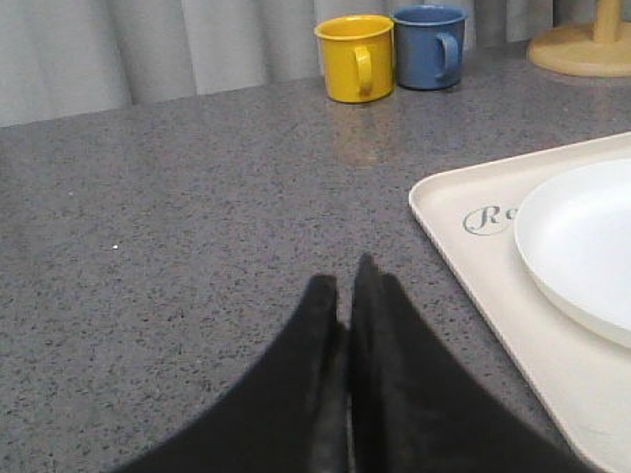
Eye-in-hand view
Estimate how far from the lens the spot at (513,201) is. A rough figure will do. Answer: 0.46 metres
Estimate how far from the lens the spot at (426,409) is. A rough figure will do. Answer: 0.08 metres
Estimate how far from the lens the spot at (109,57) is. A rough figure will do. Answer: 0.69 metres
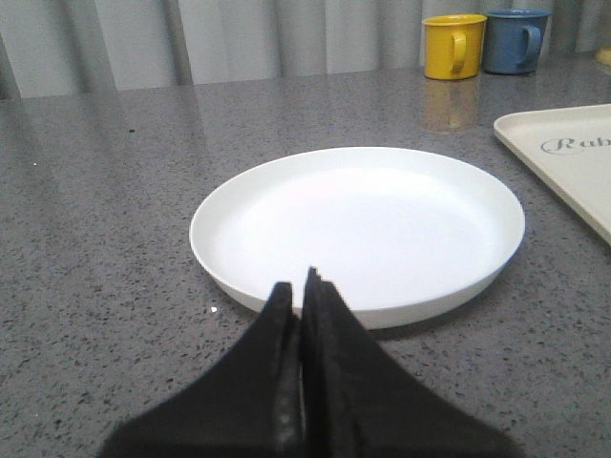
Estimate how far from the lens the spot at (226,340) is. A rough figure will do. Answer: 0.21 metres
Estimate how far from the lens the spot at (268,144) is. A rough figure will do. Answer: 0.44 metres
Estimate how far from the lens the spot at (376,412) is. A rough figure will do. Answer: 0.06 metres
